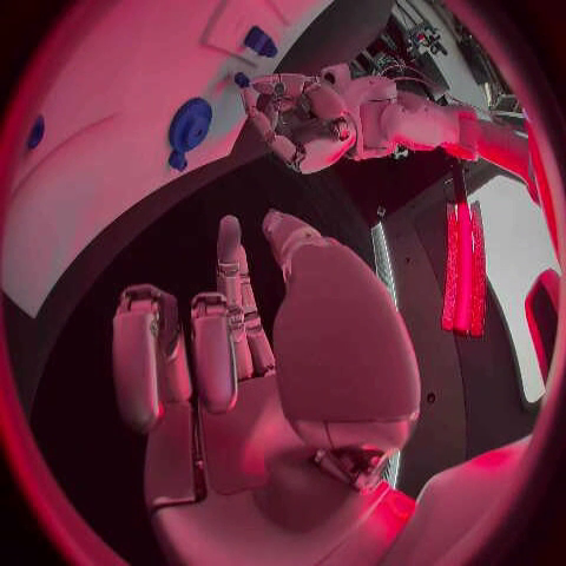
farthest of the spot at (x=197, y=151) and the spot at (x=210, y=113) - the spot at (x=197, y=151)
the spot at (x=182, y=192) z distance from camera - 25.1 centimetres
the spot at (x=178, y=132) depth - 12.6 centimetres
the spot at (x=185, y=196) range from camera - 26.7 centimetres
